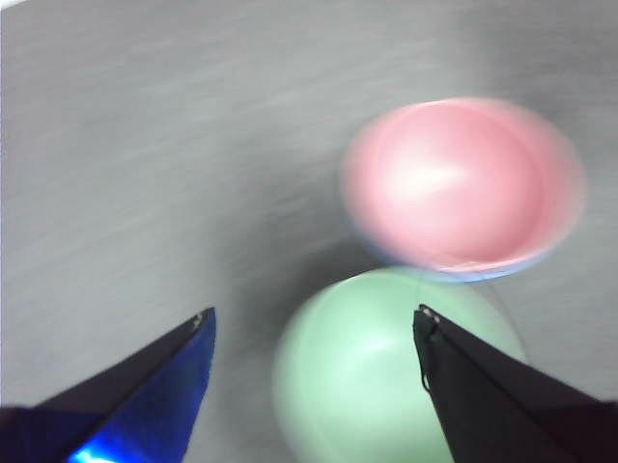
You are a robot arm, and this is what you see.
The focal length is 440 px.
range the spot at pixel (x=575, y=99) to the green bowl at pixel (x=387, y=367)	34.2 cm
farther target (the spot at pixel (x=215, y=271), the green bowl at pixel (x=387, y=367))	the spot at pixel (x=215, y=271)
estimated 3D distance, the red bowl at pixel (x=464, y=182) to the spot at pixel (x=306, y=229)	15.3 cm
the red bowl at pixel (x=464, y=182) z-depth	39.1 cm
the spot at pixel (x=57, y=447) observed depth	6.3 cm
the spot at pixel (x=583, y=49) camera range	48.3 cm
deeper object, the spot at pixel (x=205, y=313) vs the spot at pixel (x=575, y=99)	the spot at pixel (x=575, y=99)
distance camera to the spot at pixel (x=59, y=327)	42.3 cm
